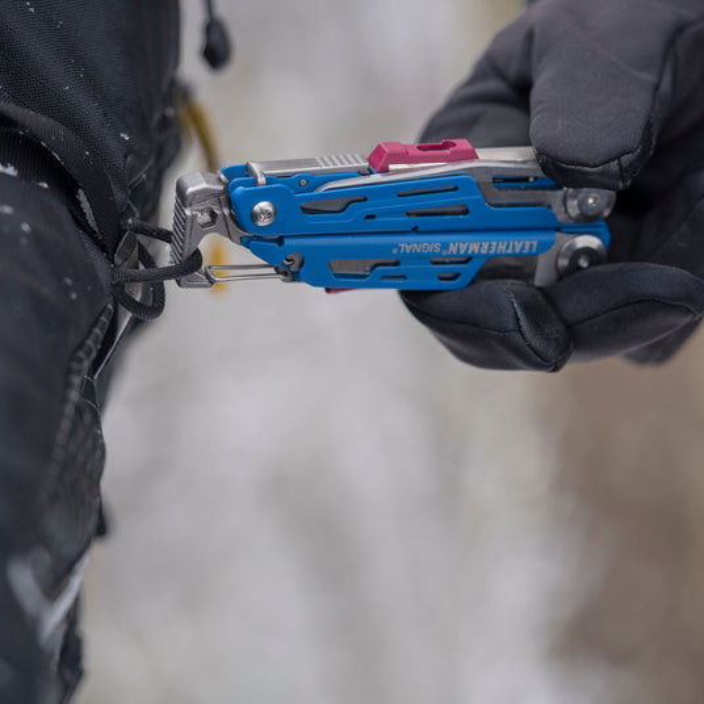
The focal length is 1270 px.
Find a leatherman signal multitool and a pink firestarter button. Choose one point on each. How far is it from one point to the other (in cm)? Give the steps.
Leatherman signal multitool: pixel (393, 218), depth ≈ 33.1 cm
Pink firestarter button: pixel (420, 154), depth ≈ 32.9 cm
Difference in the image plane ≈ 1.8 cm
Depth difference = 33.1 - 32.9 = 0.2 cm
Total distance = √(difference in the image plane² + depth difference²) = √(1.8² + 0.2²) = 1.8 cm
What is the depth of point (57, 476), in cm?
26.2
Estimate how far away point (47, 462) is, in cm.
25.8
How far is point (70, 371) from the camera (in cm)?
27.3
